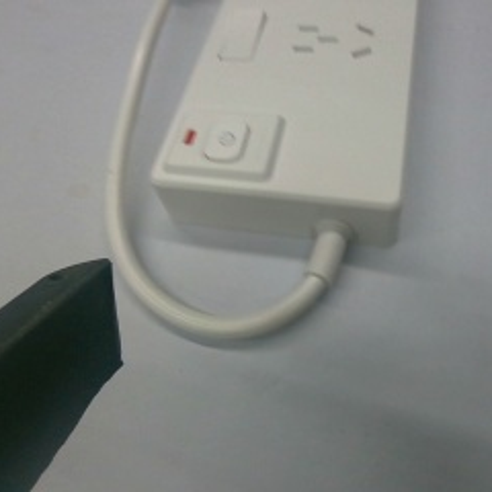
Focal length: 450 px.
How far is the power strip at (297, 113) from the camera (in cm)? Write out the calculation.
Actual size ≈ 8.6 cm
Opposite edges: (181, 103), (406, 123)
Size in pixels = sqrt((406 - 181)^2 + (123 - 103)^2) = 226 px
Depth = focal length * actual size / size in pixels = 450 * 8.6 / 226 = 17.1 cm
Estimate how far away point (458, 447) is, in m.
0.126
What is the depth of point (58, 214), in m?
0.184
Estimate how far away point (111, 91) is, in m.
0.221
